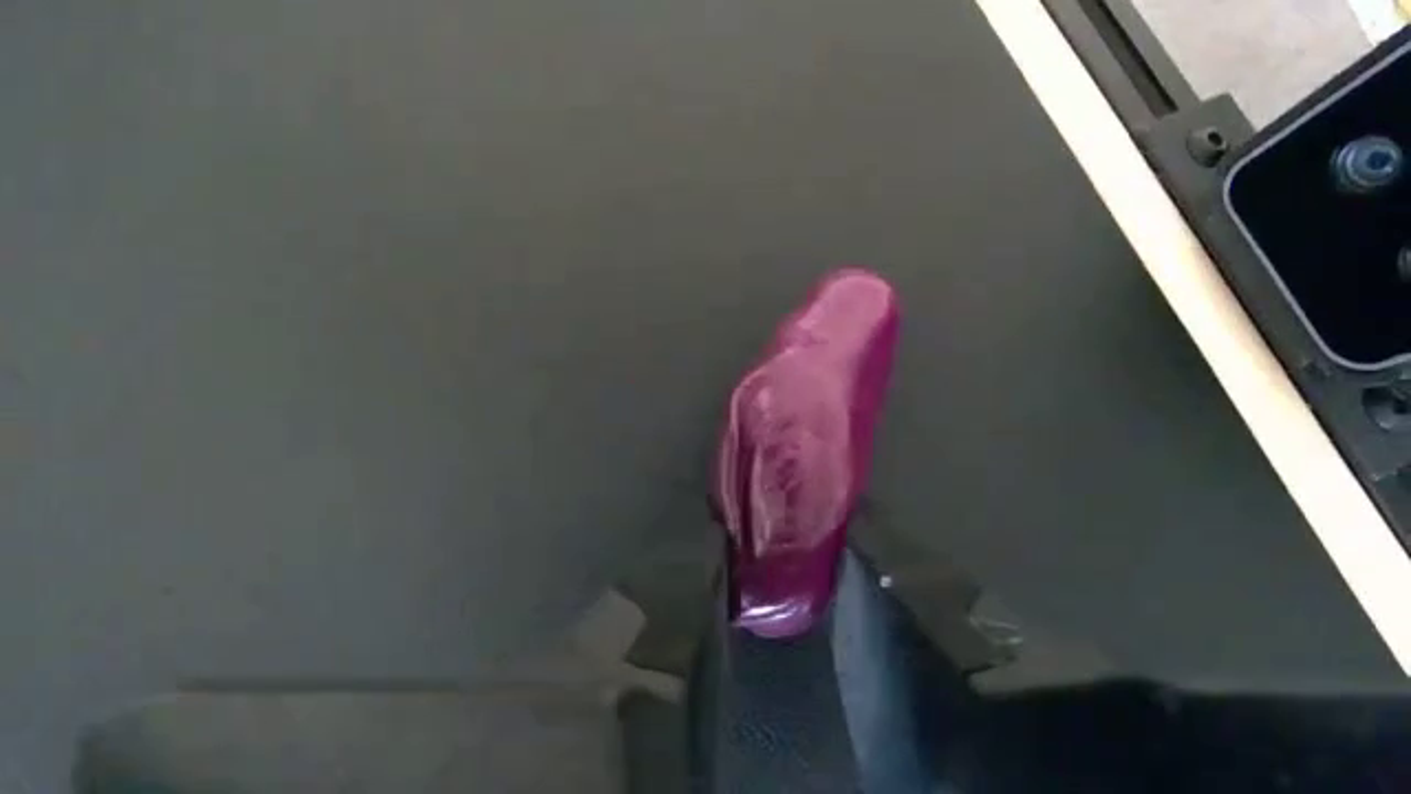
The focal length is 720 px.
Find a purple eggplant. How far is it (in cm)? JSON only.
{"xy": [799, 431], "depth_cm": 9.5}
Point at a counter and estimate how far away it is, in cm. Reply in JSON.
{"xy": [331, 331], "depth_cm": 11.4}
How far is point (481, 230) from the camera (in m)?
0.122
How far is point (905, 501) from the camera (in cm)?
11.7
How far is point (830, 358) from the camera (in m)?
0.101
